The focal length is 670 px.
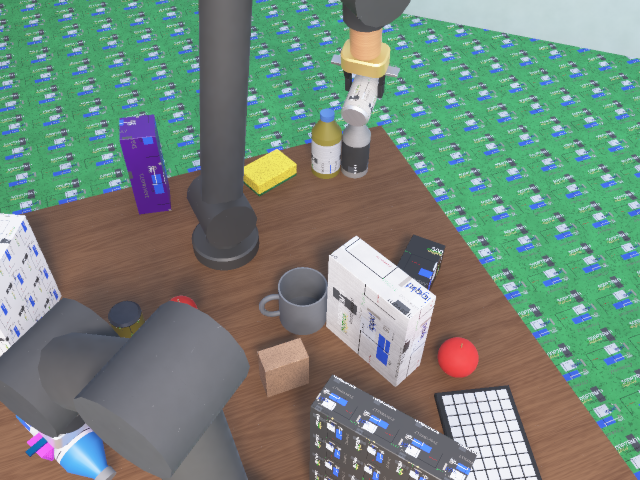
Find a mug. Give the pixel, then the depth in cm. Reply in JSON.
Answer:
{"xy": [300, 293], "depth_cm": 126.1}

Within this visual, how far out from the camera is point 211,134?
1.11 meters

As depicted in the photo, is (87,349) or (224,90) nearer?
(87,349)

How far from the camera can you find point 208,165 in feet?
3.79

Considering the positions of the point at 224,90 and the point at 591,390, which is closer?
the point at 224,90

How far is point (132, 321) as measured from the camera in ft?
3.50

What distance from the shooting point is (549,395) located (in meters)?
1.14

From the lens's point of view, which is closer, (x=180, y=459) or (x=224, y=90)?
(x=180, y=459)

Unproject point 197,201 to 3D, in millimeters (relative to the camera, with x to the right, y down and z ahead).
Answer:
(-229, -72, 1243)

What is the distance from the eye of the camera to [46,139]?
9.498 ft

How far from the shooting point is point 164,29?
3.50m

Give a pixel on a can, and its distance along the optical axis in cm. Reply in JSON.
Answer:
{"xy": [360, 100], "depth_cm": 118.6}

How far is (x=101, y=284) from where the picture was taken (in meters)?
1.28

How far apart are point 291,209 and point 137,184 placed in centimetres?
32.2

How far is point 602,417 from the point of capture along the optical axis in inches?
81.03

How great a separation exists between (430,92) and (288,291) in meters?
2.17

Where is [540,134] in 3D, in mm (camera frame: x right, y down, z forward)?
(984, -471, 2971)

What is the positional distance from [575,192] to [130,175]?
2.00 metres

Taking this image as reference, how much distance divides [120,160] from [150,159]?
5.247ft
